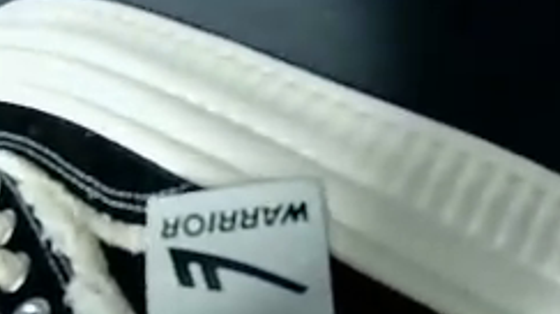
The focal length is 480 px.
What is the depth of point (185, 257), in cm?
9.4
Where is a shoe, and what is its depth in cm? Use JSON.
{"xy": [492, 292], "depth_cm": 8.0}
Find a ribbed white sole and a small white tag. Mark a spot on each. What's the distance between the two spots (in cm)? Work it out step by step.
Ribbed white sole: at (462, 225), depth: about 8.5 cm
Small white tag: at (240, 303), depth: about 8.9 cm
Difference across the image: about 4.4 cm
Depth difference = 8.9 - 8.5 = 0.4 cm
Straight-line distance = sqrt(difference across the image^2 + depth difference^2) = sqrt(4.4^2 + 0.4^2) = 4.4 cm
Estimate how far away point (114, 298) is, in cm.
10.0
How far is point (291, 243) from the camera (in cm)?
9.0
